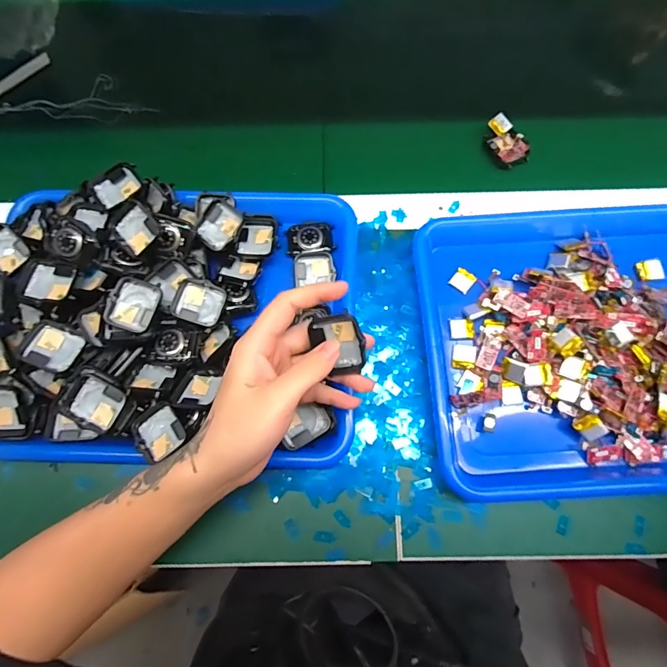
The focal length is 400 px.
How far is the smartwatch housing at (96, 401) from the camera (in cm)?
32.0
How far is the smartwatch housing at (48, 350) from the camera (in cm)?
32.4
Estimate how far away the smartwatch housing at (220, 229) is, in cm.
37.9
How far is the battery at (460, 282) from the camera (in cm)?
38.4
